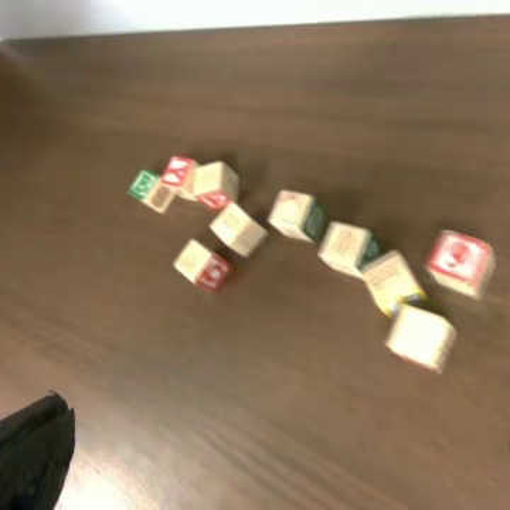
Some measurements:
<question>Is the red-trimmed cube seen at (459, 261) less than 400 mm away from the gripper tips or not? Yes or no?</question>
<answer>yes</answer>
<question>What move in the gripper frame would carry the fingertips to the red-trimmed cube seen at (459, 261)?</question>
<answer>right by 107 mm / down by 55 mm / forward by 194 mm</answer>
